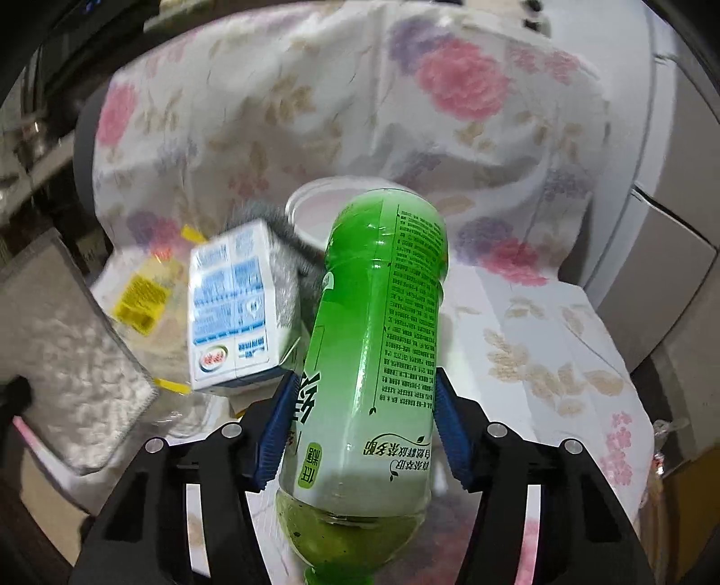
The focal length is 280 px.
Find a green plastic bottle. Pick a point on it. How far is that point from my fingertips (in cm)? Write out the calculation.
Where the fingertips would meet: pixel (365, 382), depth ≈ 12.9 cm
Green plastic bottle: pixel (378, 342), depth ≈ 10.0 cm
Forward = object depth - fingertip depth = 10.0 - 12.9 = -2.9 cm
Right of the fingertips ≈ 0.5 cm
Down from the fingertips ≈ -2.3 cm
Distance = √(forward² + right² + down²) = √((-2.9)² + 0.5² + (-2.3)²) = 3.7 cm
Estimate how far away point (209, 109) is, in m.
0.222
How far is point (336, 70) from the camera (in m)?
0.217
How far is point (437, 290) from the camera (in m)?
0.123
